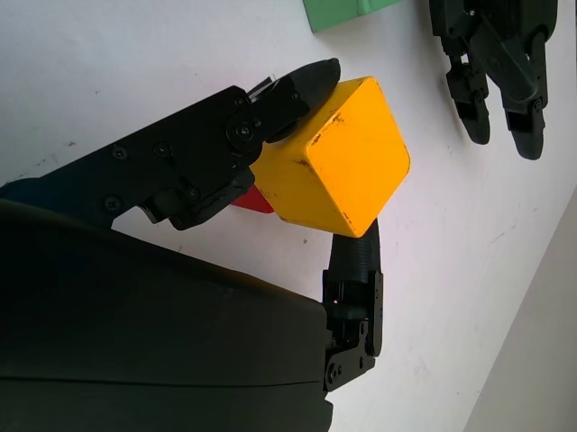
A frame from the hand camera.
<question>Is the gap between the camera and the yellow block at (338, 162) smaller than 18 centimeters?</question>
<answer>yes</answer>
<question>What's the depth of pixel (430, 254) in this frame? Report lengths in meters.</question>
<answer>0.398 meters</answer>
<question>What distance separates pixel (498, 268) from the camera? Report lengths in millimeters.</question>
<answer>556 millimeters</answer>
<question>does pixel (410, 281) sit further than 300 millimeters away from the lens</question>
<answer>yes</answer>
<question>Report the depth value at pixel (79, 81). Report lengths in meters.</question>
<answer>0.158 meters</answer>
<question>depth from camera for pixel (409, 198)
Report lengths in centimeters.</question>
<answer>35.3 centimeters</answer>
